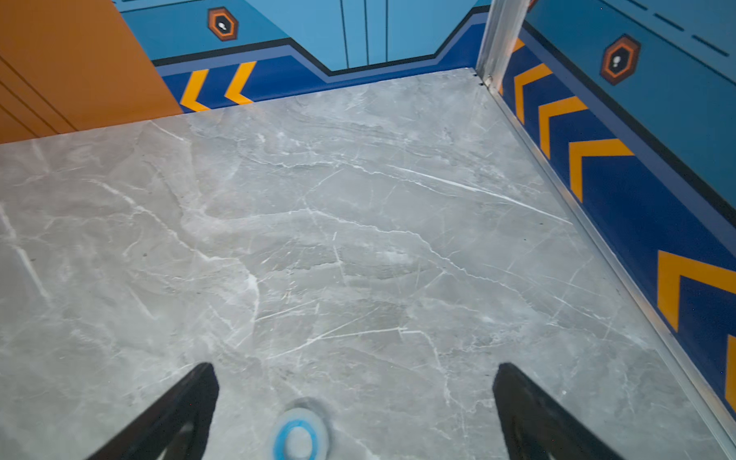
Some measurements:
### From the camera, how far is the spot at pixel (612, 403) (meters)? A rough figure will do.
Approx. 0.24 m

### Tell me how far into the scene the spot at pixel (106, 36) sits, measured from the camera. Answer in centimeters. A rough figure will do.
Approx. 39 cm

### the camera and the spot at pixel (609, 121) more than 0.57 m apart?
No

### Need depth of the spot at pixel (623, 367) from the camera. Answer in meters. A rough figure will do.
Approx. 0.25 m

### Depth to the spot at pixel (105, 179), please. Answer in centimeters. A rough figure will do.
Approx. 40 cm

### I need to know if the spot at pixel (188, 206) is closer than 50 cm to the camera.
Yes

